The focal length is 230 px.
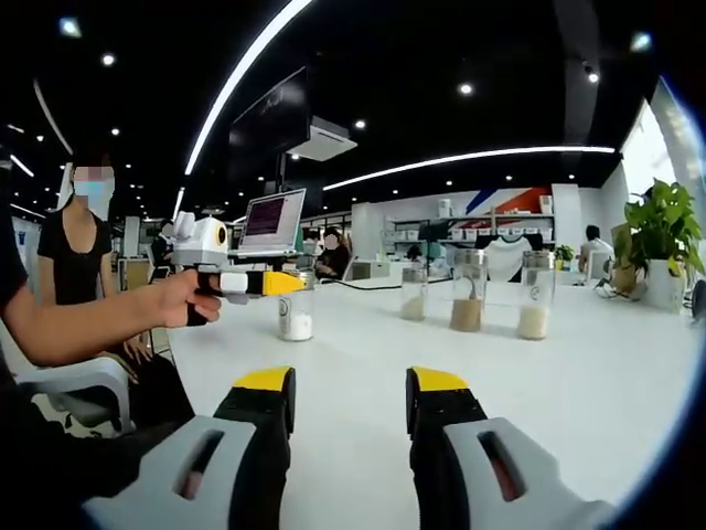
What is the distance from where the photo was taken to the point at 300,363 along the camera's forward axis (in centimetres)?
21.9

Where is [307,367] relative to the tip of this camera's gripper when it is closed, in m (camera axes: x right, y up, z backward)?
(-0.055, -0.046, -0.085)

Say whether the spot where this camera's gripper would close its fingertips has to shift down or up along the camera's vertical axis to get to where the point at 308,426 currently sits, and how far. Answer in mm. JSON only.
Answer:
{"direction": "down", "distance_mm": 50}

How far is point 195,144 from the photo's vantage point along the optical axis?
2627 mm

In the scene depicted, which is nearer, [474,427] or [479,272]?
[474,427]

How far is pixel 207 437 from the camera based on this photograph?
0.139ft

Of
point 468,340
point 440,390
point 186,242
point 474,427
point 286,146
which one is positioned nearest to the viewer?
point 474,427

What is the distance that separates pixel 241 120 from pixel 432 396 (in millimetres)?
1274

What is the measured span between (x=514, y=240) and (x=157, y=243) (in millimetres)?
4284

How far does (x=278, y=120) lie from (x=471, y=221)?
502.5 cm

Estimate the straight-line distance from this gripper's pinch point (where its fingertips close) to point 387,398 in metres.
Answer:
0.062

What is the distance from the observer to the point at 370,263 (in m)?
3.817

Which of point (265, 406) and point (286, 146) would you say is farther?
point (286, 146)

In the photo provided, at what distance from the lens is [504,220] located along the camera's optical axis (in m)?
4.170

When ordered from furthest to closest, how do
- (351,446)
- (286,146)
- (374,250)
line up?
(374,250), (286,146), (351,446)

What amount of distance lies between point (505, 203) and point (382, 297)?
16.835 feet

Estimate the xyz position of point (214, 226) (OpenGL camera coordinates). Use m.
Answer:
(-0.178, 0.049, -0.264)

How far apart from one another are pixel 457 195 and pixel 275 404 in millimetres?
5930

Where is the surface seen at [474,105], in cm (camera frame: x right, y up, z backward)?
(169.6, 217.7, -230.2)

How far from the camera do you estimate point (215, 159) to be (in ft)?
12.374

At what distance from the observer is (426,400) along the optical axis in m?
0.075

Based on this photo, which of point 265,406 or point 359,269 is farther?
point 359,269

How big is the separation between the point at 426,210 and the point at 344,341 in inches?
223.31

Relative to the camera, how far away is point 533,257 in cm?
24.3

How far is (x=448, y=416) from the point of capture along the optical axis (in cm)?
6.2

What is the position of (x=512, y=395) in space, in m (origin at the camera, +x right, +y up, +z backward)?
(0.132, -0.108, -0.134)

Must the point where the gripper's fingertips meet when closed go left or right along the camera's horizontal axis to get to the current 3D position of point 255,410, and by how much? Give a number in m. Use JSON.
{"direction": "left", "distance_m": 0.042}
